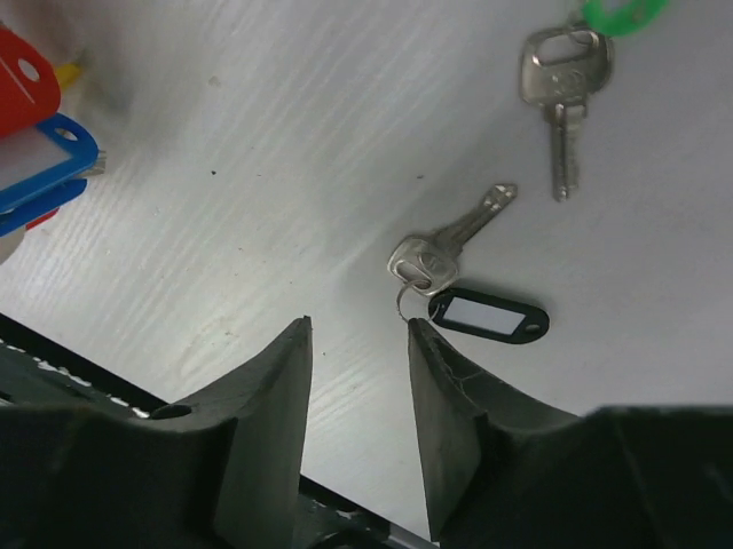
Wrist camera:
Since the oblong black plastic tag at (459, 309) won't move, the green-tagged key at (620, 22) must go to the left in the image to meet it.
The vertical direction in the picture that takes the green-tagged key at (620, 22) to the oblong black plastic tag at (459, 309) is down.
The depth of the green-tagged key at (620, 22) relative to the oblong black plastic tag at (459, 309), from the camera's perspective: closer.
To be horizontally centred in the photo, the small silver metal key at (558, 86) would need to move left.
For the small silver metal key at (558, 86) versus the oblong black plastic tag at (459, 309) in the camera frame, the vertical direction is up.
